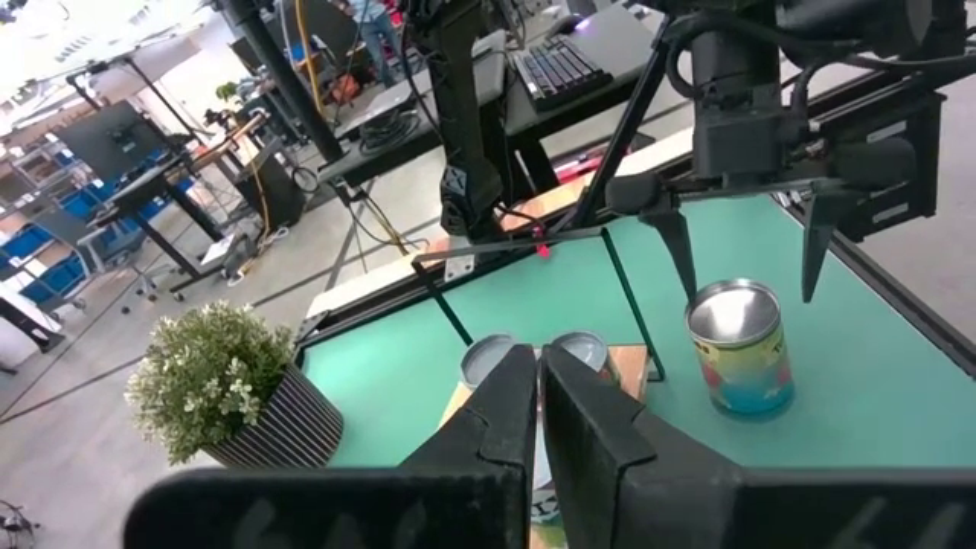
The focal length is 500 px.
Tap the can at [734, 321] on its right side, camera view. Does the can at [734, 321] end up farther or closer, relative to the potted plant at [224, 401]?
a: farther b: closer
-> b
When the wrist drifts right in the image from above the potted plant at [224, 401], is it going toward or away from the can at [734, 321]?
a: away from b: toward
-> b
